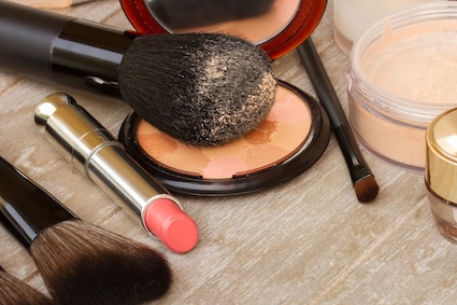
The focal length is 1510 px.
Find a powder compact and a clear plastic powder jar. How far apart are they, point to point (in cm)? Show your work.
Powder compact: at (240, 155), depth ~ 54.0 cm
Clear plastic powder jar: at (433, 72), depth ~ 55.8 cm
Difference in the image plane ~ 7.7 cm
Depth difference = 55.8 - 54.0 = 1.8 cm
Distance = sqrt(difference in the image plane**2 + depth difference**2) = sqrt(7.7**2 + 1.8**2) = 7.9 cm
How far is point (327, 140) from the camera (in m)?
0.547
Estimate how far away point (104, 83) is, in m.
0.557
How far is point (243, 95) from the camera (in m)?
0.520
